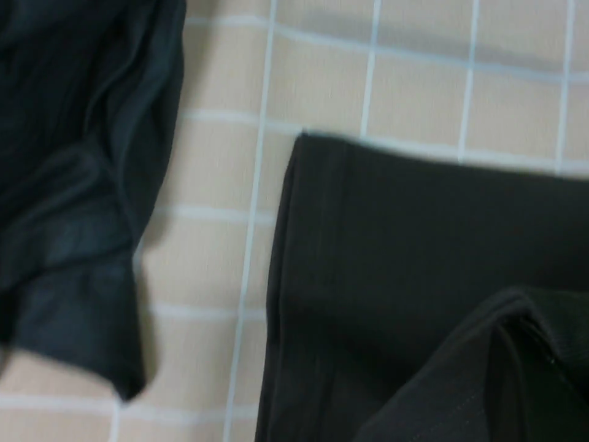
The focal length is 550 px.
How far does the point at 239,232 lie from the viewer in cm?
22.5

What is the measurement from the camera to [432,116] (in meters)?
0.24

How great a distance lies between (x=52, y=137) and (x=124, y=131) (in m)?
0.03

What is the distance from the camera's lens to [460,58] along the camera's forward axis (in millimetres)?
245

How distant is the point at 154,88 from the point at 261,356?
0.368ft

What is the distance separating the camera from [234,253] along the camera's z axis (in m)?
0.23

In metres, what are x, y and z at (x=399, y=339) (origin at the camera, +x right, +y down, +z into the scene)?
(0.044, 0.050, 0.230)

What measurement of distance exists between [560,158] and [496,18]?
0.229 ft

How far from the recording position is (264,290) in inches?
8.94

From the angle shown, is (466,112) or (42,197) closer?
(42,197)

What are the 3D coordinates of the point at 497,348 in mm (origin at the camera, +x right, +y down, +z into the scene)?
(41, 26, 110)

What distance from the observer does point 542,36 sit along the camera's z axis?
0.25m

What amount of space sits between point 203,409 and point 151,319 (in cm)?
4.1

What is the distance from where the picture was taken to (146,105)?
0.21m

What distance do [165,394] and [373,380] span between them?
8.3 centimetres

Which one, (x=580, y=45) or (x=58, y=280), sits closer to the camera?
(x=58, y=280)

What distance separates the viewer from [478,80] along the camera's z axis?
24.6 centimetres

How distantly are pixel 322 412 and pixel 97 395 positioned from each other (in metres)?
0.09

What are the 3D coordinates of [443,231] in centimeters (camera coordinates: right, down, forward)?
(6.3, 0.4, 23.0)

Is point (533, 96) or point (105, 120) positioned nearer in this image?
point (105, 120)

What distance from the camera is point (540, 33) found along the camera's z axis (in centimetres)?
25.1
